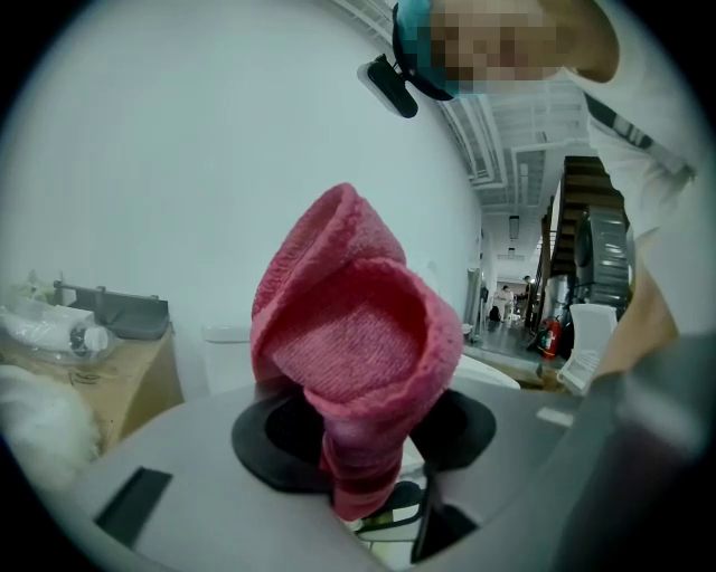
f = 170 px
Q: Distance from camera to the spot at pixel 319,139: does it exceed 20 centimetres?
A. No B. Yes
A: B. Yes
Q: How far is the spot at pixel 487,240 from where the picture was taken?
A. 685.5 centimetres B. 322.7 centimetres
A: B. 322.7 centimetres
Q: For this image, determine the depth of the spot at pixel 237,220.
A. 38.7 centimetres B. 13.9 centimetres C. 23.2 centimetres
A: A. 38.7 centimetres
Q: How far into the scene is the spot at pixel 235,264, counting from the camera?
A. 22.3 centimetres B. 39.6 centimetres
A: B. 39.6 centimetres
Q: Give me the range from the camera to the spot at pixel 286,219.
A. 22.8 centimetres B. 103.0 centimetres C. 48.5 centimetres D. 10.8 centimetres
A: C. 48.5 centimetres
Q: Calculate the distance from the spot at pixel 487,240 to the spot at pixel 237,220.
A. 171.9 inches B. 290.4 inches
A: A. 171.9 inches
